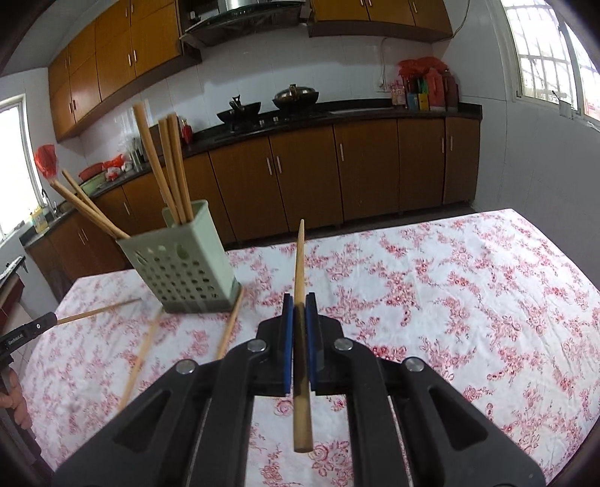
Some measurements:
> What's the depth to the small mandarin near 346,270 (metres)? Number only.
not in this picture
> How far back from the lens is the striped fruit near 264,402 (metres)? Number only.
not in view
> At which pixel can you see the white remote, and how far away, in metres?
not found
> Can the camera see the table right now?
yes
